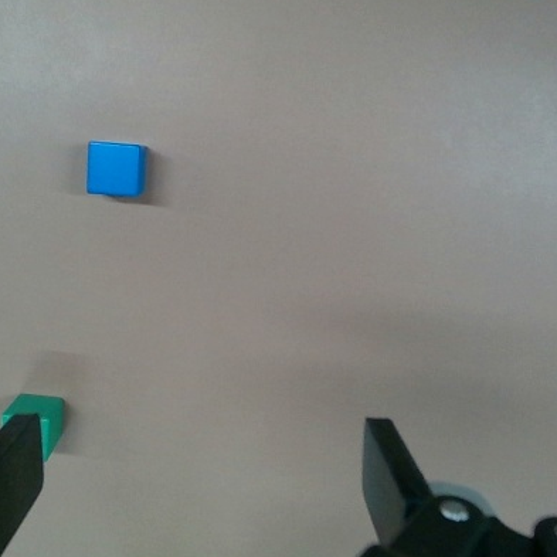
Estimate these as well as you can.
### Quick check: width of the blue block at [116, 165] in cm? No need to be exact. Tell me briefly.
5 cm, roughly.

